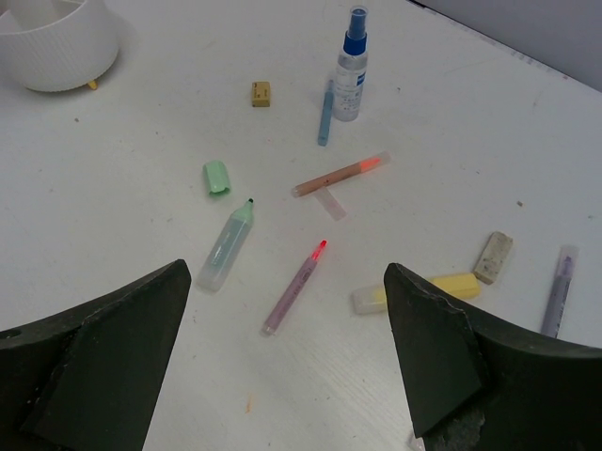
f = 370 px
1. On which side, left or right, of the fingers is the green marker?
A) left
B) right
A
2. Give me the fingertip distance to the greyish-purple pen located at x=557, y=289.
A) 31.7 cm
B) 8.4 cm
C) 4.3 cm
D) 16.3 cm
A
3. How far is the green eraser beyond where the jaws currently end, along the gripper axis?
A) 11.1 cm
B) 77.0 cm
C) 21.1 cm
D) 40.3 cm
C
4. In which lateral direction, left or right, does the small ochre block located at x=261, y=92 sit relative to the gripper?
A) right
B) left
B
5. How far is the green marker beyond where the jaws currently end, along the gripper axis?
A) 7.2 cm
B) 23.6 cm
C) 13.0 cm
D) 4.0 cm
C
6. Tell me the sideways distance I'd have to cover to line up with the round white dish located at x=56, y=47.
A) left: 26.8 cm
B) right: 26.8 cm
A
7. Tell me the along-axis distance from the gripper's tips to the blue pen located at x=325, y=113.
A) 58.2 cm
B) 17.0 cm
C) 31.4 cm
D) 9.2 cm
C
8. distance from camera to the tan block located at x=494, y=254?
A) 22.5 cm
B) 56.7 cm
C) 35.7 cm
C
